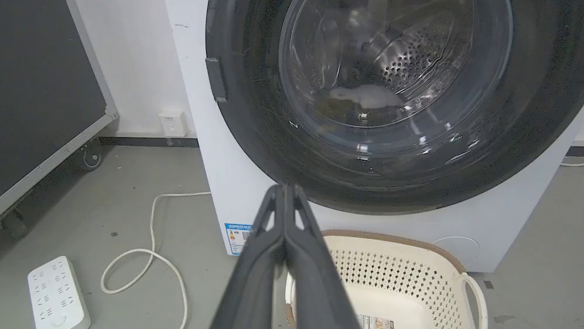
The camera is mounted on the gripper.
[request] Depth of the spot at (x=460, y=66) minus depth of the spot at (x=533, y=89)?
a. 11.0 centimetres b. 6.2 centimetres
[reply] b.
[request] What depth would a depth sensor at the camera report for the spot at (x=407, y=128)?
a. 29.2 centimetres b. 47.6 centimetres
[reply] b.
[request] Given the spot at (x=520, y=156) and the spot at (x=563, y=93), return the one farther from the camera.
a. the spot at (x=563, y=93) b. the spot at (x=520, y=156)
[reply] b.
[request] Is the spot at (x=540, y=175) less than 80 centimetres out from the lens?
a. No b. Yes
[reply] b.
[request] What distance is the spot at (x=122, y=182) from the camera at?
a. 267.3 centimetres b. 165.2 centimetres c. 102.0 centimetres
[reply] c.
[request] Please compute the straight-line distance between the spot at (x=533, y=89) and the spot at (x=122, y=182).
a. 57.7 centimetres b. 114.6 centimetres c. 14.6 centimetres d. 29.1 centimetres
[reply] b.
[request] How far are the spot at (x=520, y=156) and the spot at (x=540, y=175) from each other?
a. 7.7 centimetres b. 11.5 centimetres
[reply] b.
